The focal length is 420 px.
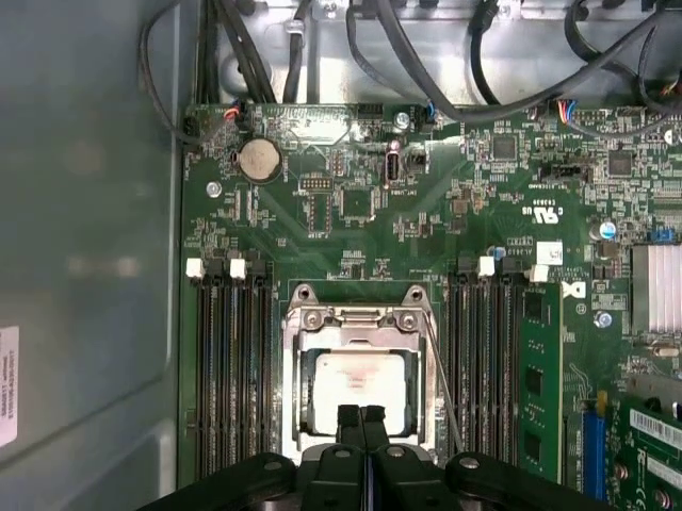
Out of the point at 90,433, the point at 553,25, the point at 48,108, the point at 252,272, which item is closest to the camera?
the point at 48,108

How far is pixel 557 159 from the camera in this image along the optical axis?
8.31 inches

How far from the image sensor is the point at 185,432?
0.21 meters

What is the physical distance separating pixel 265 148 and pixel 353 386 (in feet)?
0.40

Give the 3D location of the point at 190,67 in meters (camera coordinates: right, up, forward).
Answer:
(-0.078, 0.102, 0.222)

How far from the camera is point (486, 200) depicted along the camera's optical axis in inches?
8.31

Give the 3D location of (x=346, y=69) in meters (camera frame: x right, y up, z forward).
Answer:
(0.005, 0.103, 0.228)

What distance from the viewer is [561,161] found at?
21.1 cm

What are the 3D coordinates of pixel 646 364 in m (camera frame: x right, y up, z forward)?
(0.153, -0.052, 0.207)

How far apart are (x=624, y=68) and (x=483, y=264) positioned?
4.75 inches

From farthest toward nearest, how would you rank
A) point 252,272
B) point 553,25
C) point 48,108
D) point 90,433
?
point 553,25 > point 252,272 > point 90,433 > point 48,108

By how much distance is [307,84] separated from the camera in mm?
229

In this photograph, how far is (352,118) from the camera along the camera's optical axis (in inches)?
8.41

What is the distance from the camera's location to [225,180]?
0.701 feet

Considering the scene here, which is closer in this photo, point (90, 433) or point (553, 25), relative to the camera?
point (90, 433)

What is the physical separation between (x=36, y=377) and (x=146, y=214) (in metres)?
0.08

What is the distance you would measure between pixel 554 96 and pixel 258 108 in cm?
14.5

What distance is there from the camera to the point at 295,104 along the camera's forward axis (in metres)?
0.21

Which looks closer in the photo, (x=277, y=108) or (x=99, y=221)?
(x=99, y=221)

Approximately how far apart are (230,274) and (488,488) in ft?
0.45

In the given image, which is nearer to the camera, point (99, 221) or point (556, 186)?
point (99, 221)

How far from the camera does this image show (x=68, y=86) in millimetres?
130
